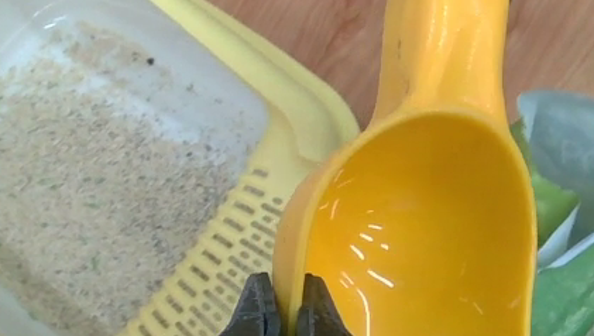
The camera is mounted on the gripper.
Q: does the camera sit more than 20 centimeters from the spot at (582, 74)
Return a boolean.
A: true
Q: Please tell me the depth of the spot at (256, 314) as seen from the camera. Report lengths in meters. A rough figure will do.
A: about 0.11 meters
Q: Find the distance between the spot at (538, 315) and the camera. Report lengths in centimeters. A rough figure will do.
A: about 21 centimeters
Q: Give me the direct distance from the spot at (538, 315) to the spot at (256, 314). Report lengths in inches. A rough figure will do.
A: about 5 inches
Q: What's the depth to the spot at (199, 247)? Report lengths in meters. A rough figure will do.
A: about 0.38 meters
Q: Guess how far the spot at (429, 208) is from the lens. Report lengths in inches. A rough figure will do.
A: about 6 inches
